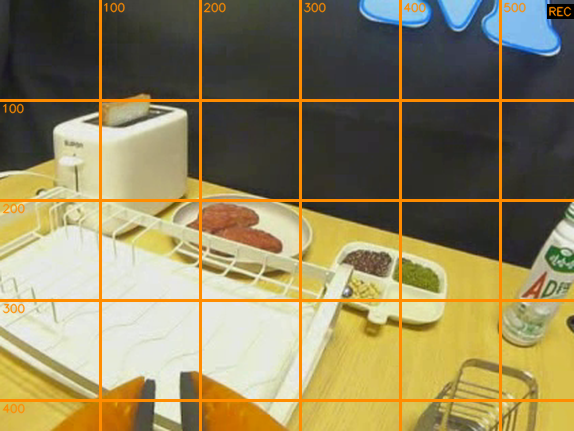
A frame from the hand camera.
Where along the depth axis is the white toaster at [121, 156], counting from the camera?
53.4 cm
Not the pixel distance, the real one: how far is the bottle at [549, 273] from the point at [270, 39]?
63.1 cm
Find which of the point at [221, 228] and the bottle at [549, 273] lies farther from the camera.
the point at [221, 228]
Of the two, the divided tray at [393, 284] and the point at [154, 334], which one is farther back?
the divided tray at [393, 284]
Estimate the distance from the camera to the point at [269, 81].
79.2 cm
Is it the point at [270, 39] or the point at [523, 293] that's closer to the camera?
the point at [523, 293]
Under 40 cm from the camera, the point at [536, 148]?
no
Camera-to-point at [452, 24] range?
66.5 cm
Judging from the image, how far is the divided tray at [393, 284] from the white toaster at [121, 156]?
39.0 cm
